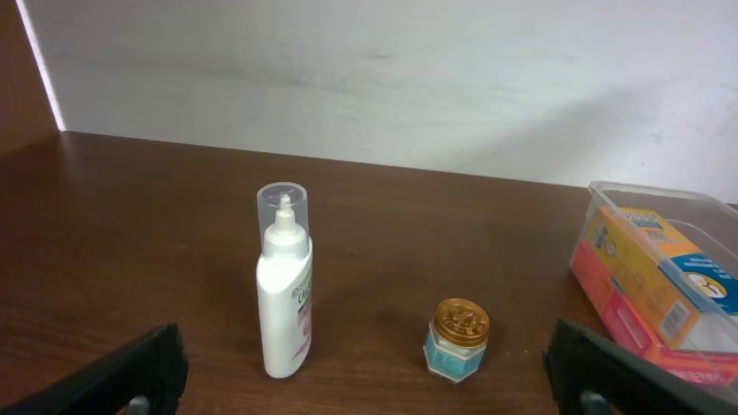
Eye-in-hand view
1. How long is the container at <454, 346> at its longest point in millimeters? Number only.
60
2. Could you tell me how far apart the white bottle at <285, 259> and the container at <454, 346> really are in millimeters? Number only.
134
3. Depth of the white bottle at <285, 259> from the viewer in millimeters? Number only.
226
